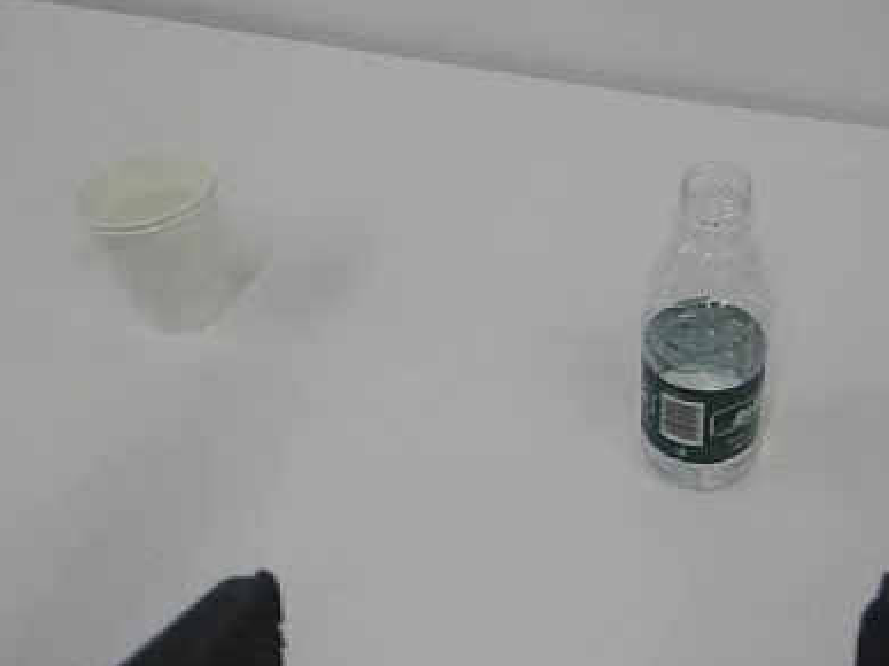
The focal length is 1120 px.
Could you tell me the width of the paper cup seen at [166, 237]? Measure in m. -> 0.068 m
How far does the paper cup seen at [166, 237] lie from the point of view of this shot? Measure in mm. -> 613 mm
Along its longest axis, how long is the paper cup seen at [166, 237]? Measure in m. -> 0.101 m
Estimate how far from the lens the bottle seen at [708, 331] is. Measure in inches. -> 19.5 in
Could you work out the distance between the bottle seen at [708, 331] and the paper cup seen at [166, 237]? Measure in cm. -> 30.8 cm
